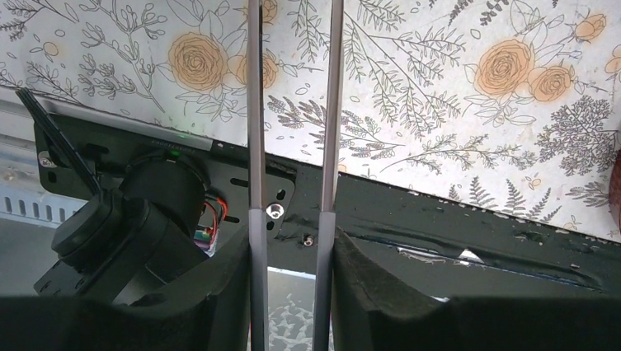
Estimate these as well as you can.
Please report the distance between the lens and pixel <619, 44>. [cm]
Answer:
About 25.2 cm.
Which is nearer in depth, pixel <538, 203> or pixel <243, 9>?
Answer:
Pixel <243, 9>.
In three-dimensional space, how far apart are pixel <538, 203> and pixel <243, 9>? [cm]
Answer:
About 30.0 cm.
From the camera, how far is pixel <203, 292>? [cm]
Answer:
About 7.8 cm.
